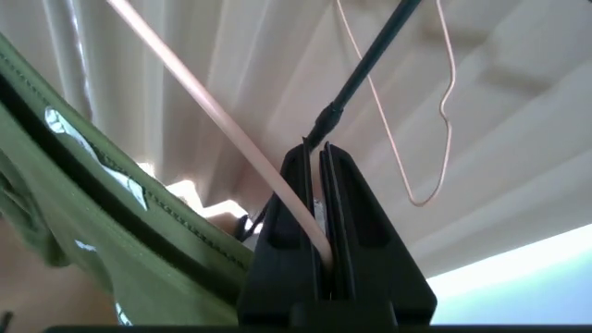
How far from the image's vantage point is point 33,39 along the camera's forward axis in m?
0.697

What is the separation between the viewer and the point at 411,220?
3.164 feet

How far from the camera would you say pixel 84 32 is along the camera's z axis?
66.9 cm

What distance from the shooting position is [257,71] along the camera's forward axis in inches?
27.68

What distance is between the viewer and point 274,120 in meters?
0.808

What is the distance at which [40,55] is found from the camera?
0.732 m

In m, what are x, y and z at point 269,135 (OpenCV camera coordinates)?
(-0.073, -0.094, 0.858)

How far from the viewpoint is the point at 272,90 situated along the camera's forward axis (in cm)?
73.4

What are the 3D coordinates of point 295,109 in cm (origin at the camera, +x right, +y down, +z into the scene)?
(0.1, -14.8, 75.5)

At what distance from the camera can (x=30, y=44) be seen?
709mm

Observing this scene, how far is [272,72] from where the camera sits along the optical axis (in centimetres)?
69.3

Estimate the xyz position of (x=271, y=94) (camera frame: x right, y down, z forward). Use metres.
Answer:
(-0.059, -0.183, 0.744)
